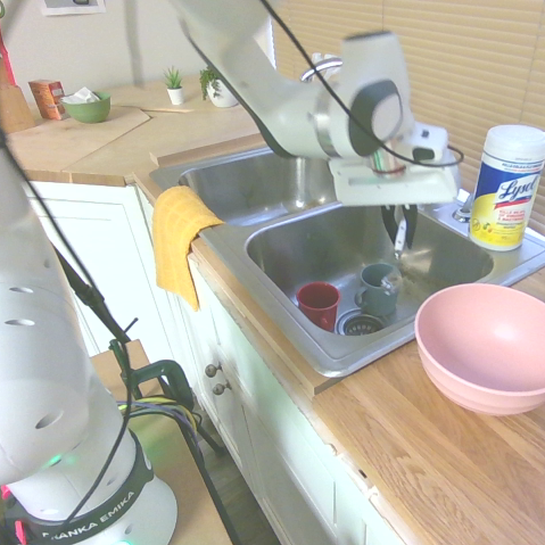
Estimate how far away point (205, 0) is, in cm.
35.0
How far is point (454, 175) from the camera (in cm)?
64.1
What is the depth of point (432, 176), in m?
0.653
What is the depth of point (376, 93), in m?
0.509
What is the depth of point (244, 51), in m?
0.492
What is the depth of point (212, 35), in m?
0.406
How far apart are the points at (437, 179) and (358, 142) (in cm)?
17.4
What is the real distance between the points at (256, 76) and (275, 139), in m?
0.082
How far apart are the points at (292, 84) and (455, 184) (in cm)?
26.7
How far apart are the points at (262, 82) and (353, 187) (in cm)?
22.8
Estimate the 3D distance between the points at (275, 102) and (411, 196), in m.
0.249
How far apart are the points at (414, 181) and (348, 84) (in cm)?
20.6
